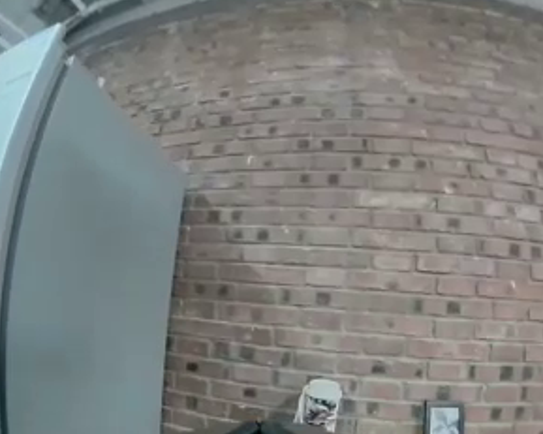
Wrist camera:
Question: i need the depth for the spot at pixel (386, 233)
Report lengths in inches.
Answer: Around 29.6 in.

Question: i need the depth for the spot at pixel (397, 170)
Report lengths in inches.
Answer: Around 31.7 in.

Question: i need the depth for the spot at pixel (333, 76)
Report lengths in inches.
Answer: Around 37.5 in.

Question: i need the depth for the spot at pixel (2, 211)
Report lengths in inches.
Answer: Around 11.2 in.

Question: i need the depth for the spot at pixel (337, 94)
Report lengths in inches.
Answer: Around 36.3 in.

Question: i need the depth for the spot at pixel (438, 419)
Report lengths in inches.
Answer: Around 21.4 in.

